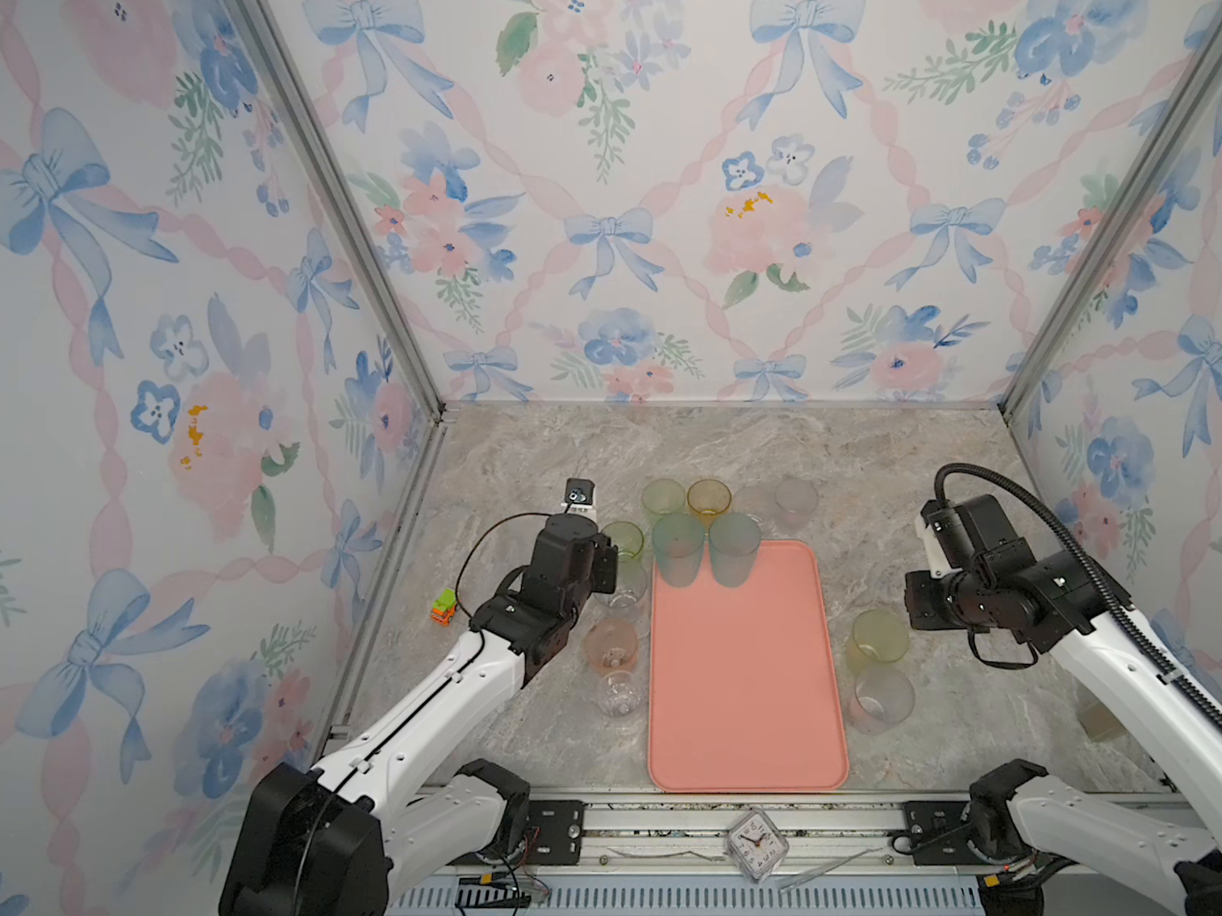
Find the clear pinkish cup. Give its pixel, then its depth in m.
(882, 699), 0.861 m
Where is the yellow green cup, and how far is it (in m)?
(869, 643), 0.911 m
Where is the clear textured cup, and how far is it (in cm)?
(798, 496), 100.9 cm
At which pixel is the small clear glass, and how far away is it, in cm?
(619, 695), 86.7 cm
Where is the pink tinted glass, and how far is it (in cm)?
(611, 647), 90.7 cm
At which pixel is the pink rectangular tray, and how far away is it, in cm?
(744, 697), 85.8 cm
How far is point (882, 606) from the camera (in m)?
0.97
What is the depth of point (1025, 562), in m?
0.57
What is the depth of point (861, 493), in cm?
111.4
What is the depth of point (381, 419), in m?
1.09
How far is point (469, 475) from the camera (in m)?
1.14
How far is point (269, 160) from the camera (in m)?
0.80
